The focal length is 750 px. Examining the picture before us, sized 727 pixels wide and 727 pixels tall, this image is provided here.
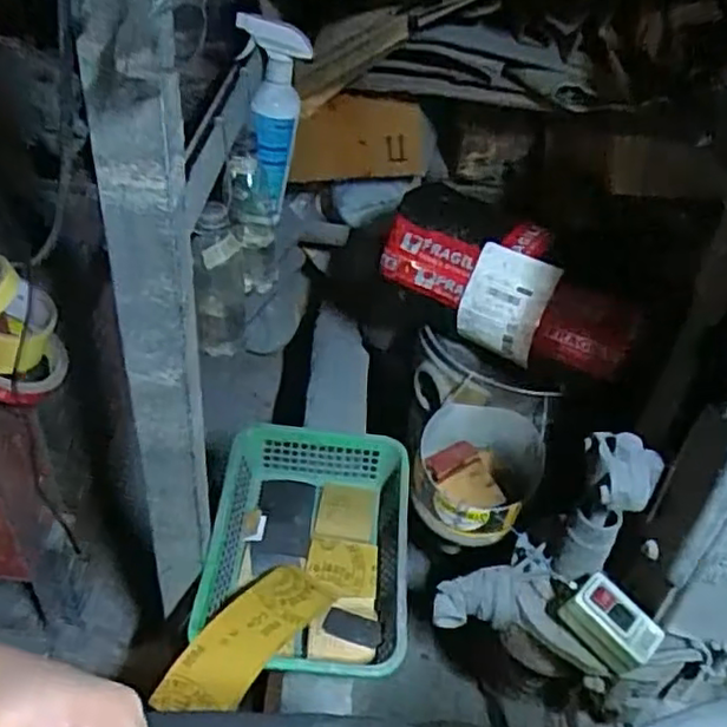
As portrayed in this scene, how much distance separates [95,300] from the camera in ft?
3.189

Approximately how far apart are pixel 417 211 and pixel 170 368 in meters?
0.497

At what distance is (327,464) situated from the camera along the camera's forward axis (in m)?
0.935

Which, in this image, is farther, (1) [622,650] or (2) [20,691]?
(1) [622,650]

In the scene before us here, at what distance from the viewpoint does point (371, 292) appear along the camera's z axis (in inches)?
50.36

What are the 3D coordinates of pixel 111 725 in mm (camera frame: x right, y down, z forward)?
(-85, 121, 250)

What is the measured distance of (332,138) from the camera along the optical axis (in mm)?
1040

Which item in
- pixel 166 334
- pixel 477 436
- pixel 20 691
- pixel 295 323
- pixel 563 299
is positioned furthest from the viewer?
pixel 295 323

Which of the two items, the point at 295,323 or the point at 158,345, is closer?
the point at 158,345

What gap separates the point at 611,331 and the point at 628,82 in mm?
287

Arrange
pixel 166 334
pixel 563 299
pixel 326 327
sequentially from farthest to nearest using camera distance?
1. pixel 326 327
2. pixel 563 299
3. pixel 166 334

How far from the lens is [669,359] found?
0.768m

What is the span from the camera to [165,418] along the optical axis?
25.53 inches

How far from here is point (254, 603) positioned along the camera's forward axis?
76.6cm

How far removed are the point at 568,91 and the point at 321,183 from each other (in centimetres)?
39.8

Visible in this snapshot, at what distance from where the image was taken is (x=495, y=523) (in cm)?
86.1

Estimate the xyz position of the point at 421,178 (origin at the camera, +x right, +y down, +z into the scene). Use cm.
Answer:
(8.3, -26.1, 105.5)

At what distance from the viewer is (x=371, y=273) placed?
1234mm

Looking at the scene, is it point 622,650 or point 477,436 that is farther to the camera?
point 477,436

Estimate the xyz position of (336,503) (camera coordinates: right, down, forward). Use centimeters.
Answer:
(-3.3, 17.3, 92.4)

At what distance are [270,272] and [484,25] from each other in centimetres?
43.0

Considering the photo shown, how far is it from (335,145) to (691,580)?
716 mm

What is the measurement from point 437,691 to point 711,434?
1.765 ft
